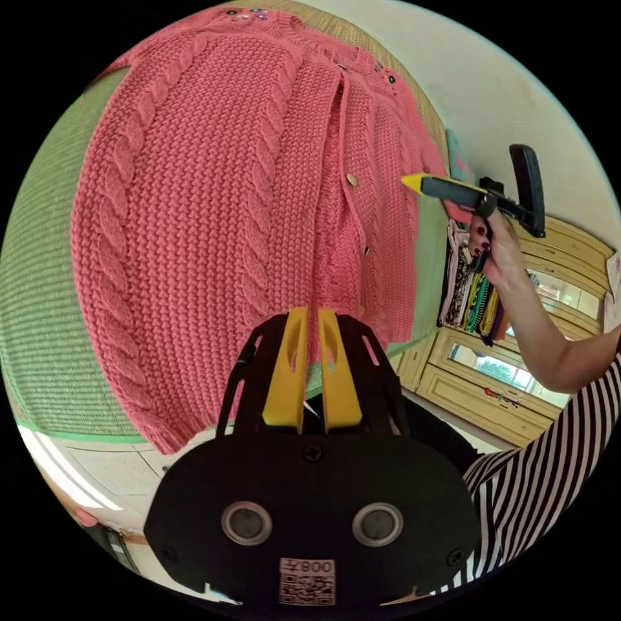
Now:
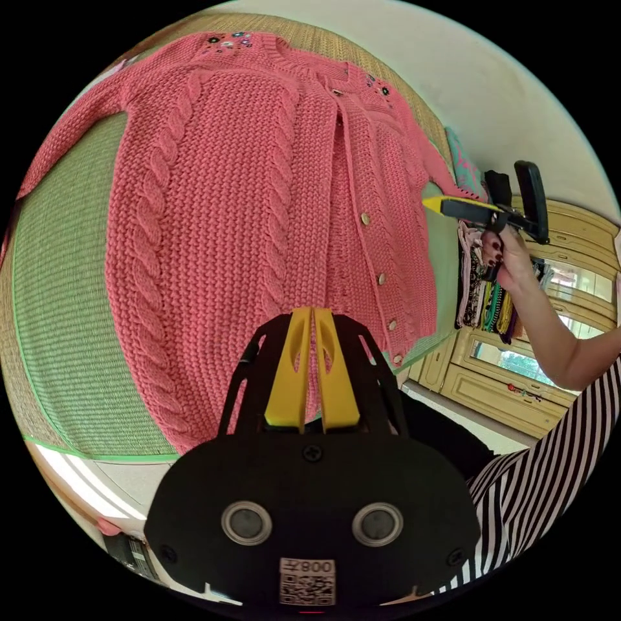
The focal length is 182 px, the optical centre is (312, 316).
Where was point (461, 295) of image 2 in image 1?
[445, 294]
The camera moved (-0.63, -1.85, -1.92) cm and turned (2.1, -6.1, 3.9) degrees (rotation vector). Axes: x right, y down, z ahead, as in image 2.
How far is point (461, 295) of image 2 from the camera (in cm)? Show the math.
In image 1: (445, 294)
Lens distortion: too large to triangulate
Depth: about 47.0 cm
